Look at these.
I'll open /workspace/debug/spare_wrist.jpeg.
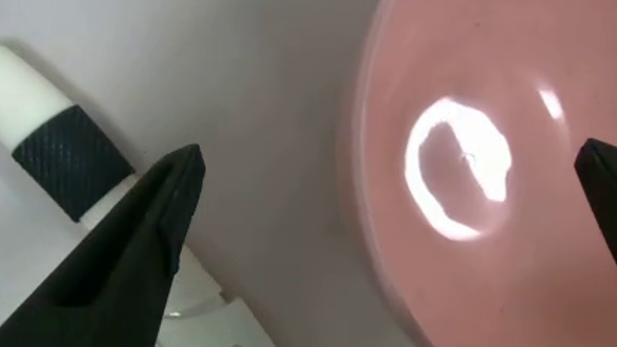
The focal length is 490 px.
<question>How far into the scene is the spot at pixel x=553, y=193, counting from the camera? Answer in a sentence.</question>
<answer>The picture puts the spot at pixel x=553, y=193 at a depth of 0.191 m.</answer>
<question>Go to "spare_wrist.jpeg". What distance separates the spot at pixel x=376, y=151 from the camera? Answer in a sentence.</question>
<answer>The picture puts the spot at pixel x=376, y=151 at a depth of 0.170 m.</answer>
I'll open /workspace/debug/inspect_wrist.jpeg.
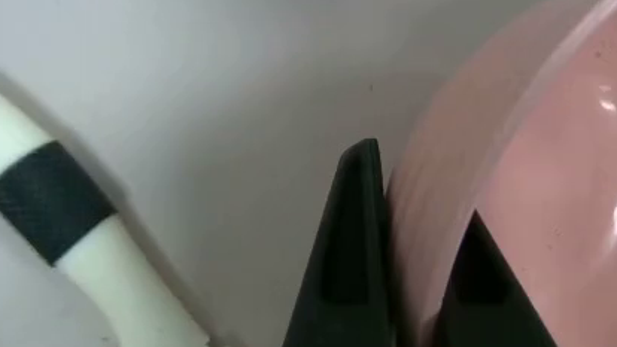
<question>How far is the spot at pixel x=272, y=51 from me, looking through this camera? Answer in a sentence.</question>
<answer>Along the camera's viewing axis, the spot at pixel x=272, y=51 is 0.167 m out.</answer>
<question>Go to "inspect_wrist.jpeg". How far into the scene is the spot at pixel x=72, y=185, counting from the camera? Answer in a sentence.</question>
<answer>Relative to the camera, the spot at pixel x=72, y=185 sits at a depth of 0.140 m.</answer>
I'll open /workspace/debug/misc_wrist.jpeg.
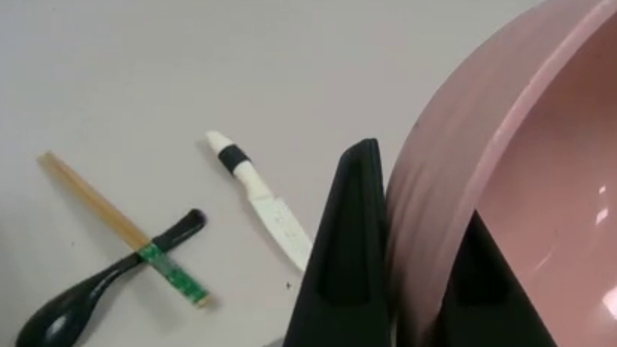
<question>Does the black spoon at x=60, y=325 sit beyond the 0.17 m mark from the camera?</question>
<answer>Yes.</answer>
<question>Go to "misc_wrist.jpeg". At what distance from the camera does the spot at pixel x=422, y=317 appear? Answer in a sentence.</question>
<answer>From the lens, the spot at pixel x=422, y=317 is about 0.073 m away.</answer>
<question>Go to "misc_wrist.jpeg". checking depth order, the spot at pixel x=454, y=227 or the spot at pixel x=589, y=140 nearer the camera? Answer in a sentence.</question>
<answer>Looking at the spot at pixel x=454, y=227 and the spot at pixel x=589, y=140, what sits nearer the lens is the spot at pixel x=454, y=227.</answer>
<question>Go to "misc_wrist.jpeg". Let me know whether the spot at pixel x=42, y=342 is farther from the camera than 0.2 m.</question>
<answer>Yes.</answer>
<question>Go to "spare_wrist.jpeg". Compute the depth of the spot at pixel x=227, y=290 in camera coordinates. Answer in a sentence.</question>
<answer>From the lens, the spot at pixel x=227, y=290 is about 0.172 m away.</answer>
